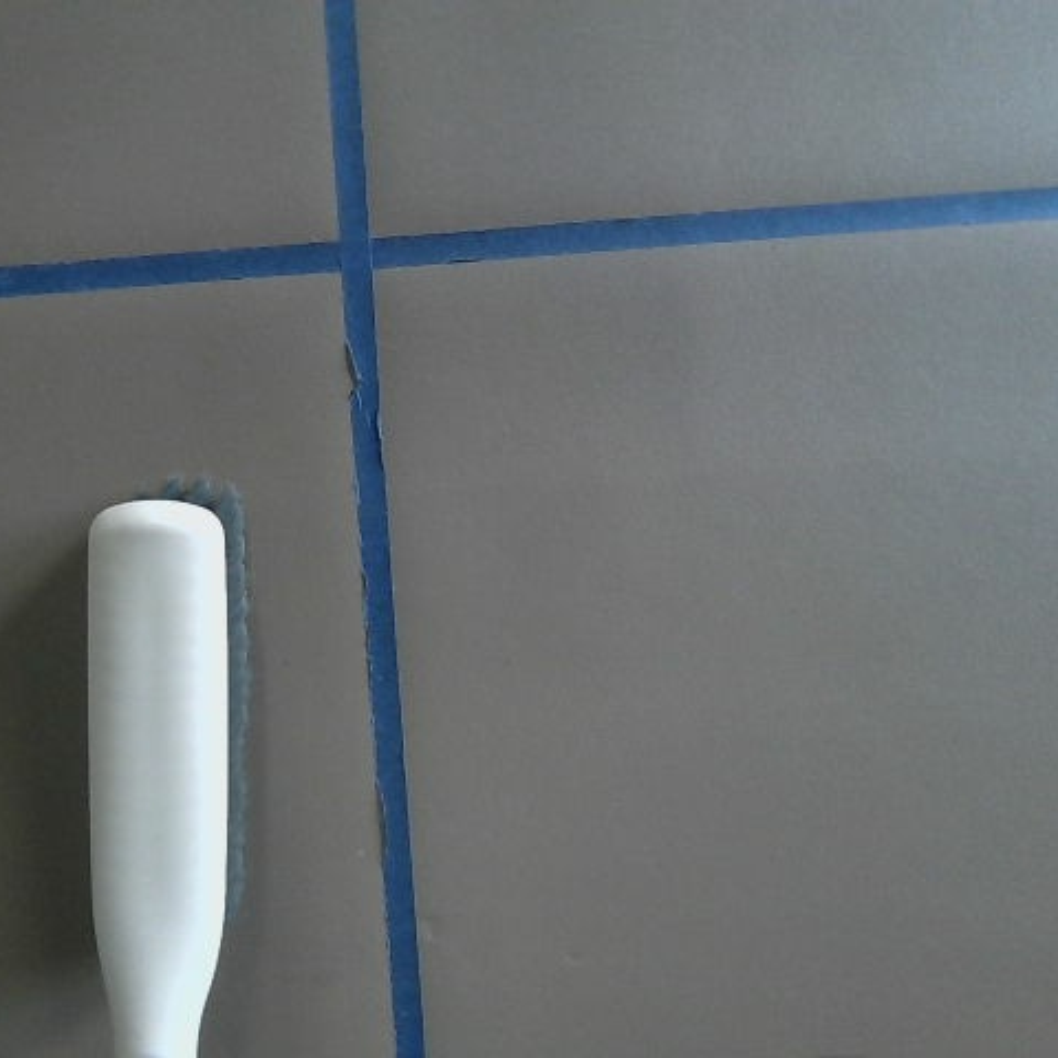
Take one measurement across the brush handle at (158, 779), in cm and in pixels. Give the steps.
True size ~ 3.8 cm
Opposite edges: (91, 779), (225, 779)
Apparent size = 225 - 91 = 134 px
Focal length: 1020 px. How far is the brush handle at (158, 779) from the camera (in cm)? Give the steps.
Distance from the camera = focal length * true size / apparent size = 1020 * 3.8 / 134 = 28.9 cm
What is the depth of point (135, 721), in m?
0.287
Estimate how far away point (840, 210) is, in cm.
33.2
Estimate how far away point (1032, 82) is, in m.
0.329
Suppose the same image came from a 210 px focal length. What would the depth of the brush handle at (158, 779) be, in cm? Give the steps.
Distance from the camera = focal length * true size / apparent size = 210 * 3.8 / 134 = 6.0 cm
